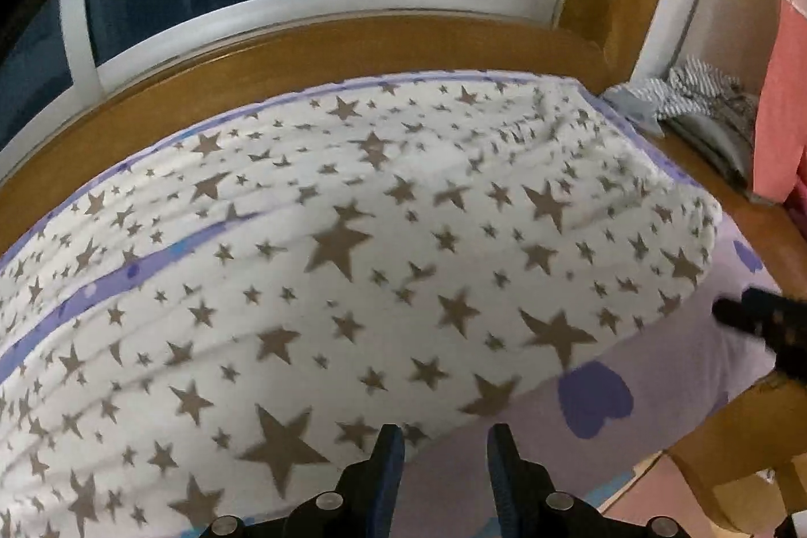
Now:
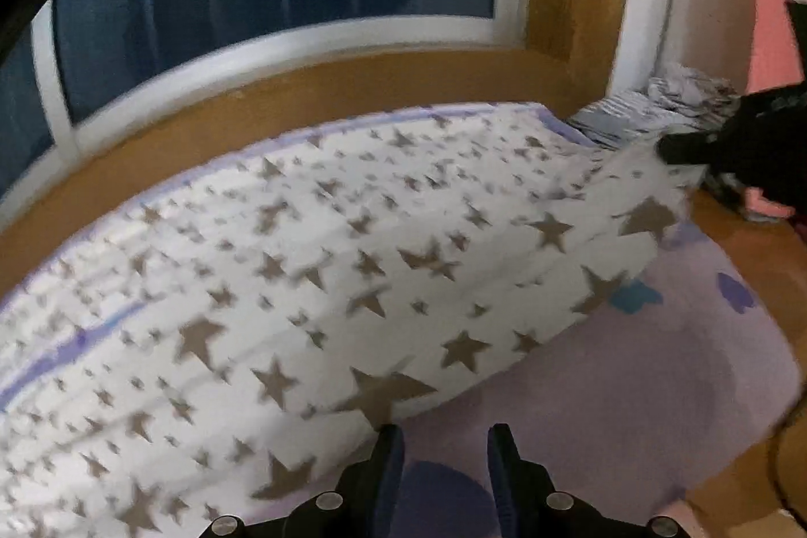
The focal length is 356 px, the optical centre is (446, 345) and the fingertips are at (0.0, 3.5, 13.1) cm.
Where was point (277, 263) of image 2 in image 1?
[408, 189]
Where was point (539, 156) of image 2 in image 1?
[592, 128]
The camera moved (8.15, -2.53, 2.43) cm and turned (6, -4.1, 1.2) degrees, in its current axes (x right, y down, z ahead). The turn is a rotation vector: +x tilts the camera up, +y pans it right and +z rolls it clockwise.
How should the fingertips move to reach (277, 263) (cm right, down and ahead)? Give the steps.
Match in image 1: (408, 189)
Lens distortion: too large to triangulate
Depth by eye ≈ 17.4 cm
Right of the camera ≈ -9.2 cm
Down from the camera ≈ -4.4 cm
From the fingertips = (right, down, depth) - fingertips = (-9.2, -4.4, 17.4) - (0.0, 3.5, 13.1) = (-9.2, -7.9, 4.3) cm
Between the fingers? no
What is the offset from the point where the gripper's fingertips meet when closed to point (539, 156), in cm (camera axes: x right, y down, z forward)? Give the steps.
Match in image 1: (592, 128)
Lens distortion: too large to triangulate
Depth by eye ≈ 26.8 cm
Right of the camera ≈ 8.0 cm
Down from the camera ≈ -16.2 cm
From the fingertips = (right, down, depth) - fingertips = (8.0, -16.2, 26.8) - (0.0, 3.5, 13.1) = (8.0, -19.7, 13.7) cm
Between the fingers? no
